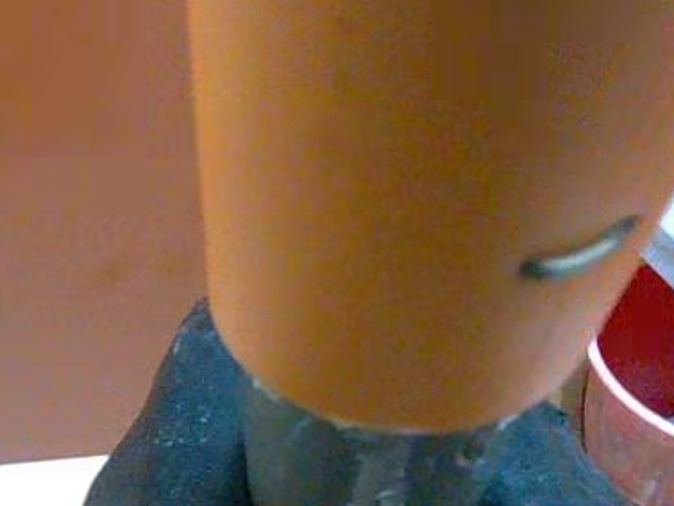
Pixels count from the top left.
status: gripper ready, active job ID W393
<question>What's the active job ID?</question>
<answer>The active job ID is W393.</answer>
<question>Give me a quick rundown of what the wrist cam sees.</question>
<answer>A large, blurry orange object fills the middle of the view, with dark, speckled material below and behind it. A flat brownish-orange surface takes up the left side. On the right there's part of a round-rimmed item that is red inside.</answer>
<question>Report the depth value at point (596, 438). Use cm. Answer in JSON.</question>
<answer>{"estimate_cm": 71.9}</answer>
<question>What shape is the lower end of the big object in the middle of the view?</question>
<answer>Its lower end is rounded, curving like the edge of a cylinder.</answer>
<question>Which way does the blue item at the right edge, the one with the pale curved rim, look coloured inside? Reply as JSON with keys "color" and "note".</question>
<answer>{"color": "red", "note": "The item with the pale curved rim at the right edge is red inside, not blue."}</answer>
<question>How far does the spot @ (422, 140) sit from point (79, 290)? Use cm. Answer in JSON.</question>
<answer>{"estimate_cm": 74.8}</answer>
